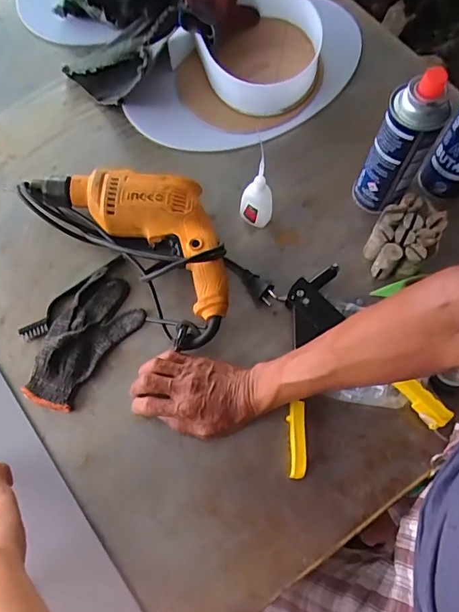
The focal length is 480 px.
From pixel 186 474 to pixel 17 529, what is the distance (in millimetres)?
196

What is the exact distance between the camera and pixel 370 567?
0.579m

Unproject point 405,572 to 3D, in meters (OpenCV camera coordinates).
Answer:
(0.188, 0.287, 0.507)

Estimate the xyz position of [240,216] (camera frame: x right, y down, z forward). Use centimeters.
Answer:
(1.5, -12.1, 67.0)

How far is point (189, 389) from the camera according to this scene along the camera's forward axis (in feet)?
1.734

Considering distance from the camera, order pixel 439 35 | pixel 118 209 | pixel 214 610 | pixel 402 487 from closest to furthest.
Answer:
pixel 214 610, pixel 402 487, pixel 118 209, pixel 439 35

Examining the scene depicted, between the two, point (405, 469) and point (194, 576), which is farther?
point (405, 469)

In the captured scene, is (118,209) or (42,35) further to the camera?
(42,35)

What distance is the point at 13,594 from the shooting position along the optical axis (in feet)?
1.028

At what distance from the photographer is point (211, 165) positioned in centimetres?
70.1

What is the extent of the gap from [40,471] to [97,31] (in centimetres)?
66.8

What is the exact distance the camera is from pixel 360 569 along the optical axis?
0.588 meters

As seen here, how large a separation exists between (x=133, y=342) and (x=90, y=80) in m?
0.422

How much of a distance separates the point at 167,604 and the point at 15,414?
0.905 ft

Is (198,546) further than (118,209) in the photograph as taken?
No

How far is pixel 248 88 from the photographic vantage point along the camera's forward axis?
690 millimetres

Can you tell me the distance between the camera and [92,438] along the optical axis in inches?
21.44

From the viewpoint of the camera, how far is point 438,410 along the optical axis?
547 millimetres

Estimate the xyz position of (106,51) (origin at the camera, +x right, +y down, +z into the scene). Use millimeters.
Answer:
(-196, -400, 772)

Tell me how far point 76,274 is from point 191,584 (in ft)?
1.347

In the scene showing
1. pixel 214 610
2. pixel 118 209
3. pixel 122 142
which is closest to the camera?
pixel 214 610

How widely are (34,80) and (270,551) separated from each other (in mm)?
738

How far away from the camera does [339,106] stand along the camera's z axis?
74.9 centimetres
